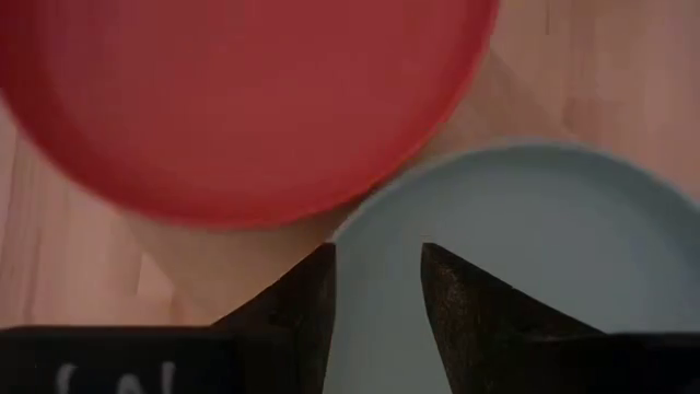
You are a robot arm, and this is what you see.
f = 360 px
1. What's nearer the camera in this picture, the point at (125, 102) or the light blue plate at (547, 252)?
point at (125, 102)
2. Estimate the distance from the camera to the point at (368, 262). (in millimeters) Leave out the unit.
157
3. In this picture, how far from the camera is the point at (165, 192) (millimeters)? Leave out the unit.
129
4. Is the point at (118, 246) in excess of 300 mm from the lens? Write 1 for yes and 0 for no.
0
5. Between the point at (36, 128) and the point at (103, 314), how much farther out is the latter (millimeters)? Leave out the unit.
89
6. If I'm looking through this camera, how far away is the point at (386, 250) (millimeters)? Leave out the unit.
158
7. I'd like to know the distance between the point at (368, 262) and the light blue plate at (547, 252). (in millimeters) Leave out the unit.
84
